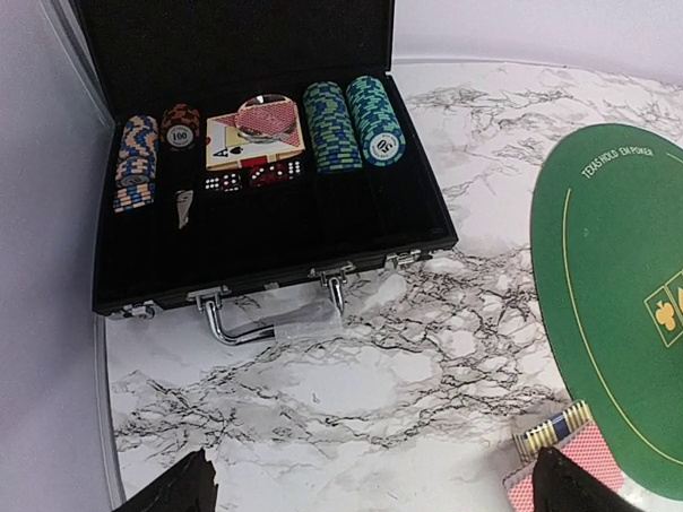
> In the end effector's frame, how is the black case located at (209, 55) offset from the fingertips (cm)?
15.3 centimetres left; 15.5 centimetres up; 29.7 centimetres forward.
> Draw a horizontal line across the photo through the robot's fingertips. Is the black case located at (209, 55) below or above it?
Above.
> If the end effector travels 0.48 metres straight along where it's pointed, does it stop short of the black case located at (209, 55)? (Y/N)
N.
